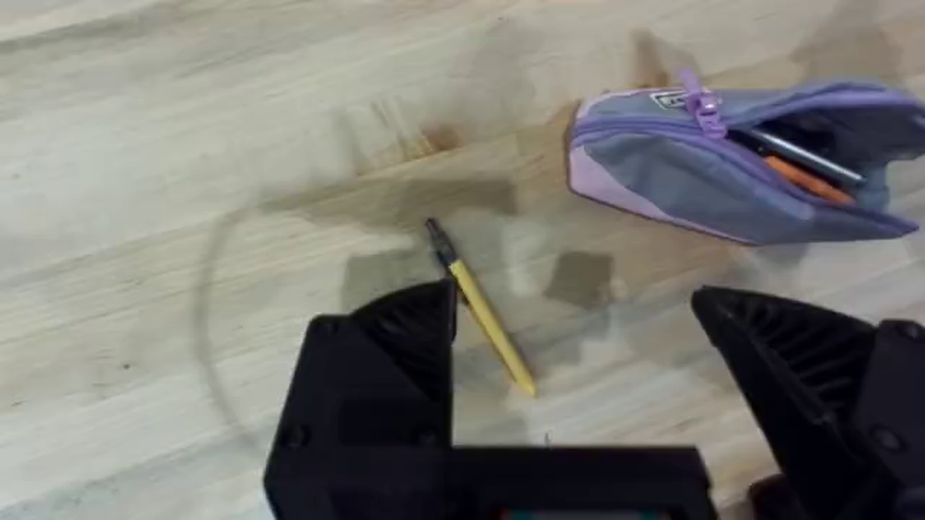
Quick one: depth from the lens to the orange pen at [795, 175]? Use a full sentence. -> In camera coordinates, the orange pen at [795, 175] has a depth of 36.3 centimetres.
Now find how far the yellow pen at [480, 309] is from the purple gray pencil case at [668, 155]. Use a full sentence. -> A string stretched from the purple gray pencil case at [668, 155] to the yellow pen at [480, 309] would measure 15.7 centimetres.
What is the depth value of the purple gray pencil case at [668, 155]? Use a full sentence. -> The camera sees the purple gray pencil case at [668, 155] at a depth of 31.0 centimetres.
